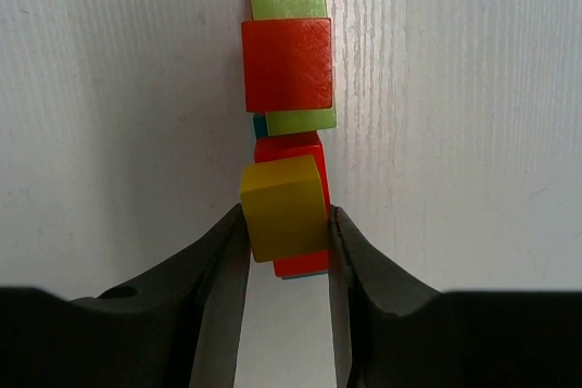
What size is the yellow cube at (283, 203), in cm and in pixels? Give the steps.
Physical size ≈ 3.1 cm
Edges: (275, 161), (293, 255)
Size in the image = √((293 − 275)² + (255 − 161)²) = 96 px
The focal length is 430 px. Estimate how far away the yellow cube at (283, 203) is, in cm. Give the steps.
Distance from the camera = focal length × physical size ÷ size in the image = 430 × 3.1 ÷ 96 = 13.9 cm
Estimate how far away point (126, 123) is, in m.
0.18
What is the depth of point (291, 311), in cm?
20.9
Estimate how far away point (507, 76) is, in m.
0.19
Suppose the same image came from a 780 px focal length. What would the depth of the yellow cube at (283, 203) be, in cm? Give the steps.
Distance from the camera = focal length × physical size ÷ size in the image = 780 × 3.1 ÷ 96 = 25.2 cm
